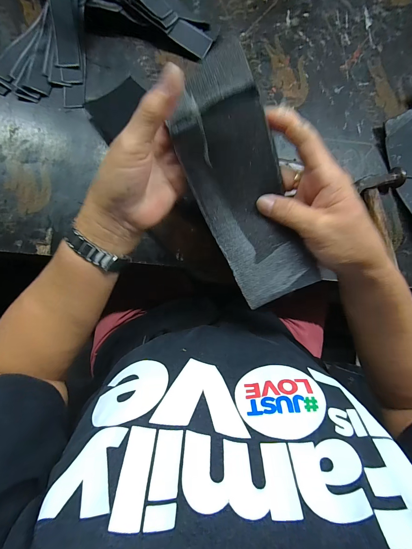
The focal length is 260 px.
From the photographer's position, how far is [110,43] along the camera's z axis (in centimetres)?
35.1

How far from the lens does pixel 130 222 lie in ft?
0.757

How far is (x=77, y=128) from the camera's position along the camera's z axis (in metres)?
0.341

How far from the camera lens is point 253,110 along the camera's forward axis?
208mm

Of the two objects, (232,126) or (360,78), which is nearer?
(232,126)

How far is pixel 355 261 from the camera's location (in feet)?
0.721

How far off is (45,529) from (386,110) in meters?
0.592

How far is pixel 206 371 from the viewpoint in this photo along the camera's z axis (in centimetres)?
23.1

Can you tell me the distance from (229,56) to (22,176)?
280mm

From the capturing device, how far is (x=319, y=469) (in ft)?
0.564

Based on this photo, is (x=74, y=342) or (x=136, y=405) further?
(x=74, y=342)

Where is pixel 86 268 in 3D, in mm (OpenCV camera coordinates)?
(-106, -5, 235)

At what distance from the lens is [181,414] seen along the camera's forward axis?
0.618 feet

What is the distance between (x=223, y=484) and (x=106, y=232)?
200mm

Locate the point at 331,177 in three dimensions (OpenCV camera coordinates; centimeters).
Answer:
(10.1, -7.9, 21.4)

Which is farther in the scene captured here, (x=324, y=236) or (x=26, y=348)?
(x=26, y=348)

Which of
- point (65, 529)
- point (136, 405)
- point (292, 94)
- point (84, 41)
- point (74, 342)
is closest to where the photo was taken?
point (65, 529)

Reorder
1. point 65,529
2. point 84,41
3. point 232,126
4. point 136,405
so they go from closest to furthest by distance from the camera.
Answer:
point 65,529
point 136,405
point 232,126
point 84,41

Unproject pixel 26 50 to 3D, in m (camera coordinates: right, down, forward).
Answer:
(-0.218, -0.272, 0.321)

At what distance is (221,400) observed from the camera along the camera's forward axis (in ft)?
0.692

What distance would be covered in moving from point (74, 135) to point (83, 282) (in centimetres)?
22.1

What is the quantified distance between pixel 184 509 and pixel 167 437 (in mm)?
40

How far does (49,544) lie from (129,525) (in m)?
0.038
